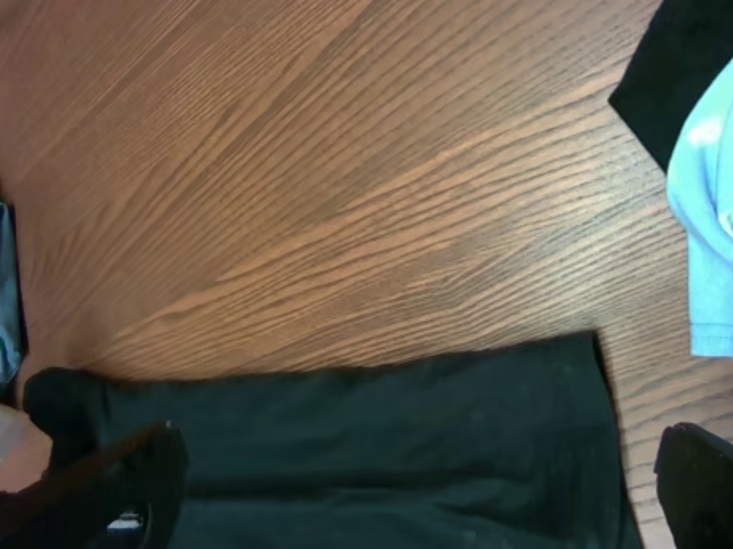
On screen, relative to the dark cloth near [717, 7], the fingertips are lower.
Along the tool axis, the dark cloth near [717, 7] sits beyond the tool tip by 20 centimetres.
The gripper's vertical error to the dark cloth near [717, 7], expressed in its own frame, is 8 centimetres up.
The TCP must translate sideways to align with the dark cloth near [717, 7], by 14 centimetres to the right.
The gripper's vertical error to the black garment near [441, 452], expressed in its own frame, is 18 centimetres down.
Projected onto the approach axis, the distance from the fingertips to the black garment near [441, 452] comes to 18 centimetres.
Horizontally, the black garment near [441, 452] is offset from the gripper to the right.
